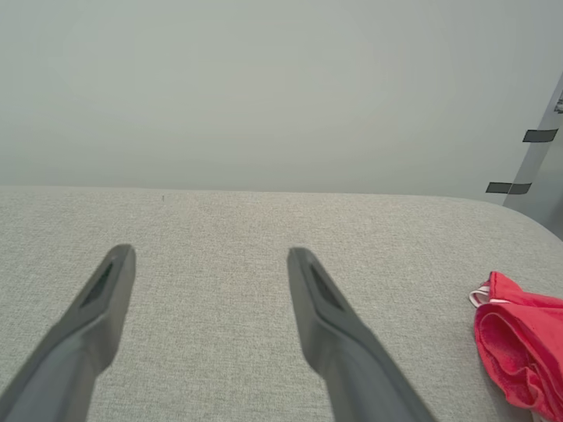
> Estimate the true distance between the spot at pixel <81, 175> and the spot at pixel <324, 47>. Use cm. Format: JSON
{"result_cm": 49.8}
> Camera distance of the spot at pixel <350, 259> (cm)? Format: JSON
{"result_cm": 38.5}
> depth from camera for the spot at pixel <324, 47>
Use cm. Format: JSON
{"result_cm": 58.6}
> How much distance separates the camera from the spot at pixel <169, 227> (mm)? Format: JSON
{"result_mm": 399}
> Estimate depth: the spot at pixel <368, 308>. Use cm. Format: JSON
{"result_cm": 33.0}
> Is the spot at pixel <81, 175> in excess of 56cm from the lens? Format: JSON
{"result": true}
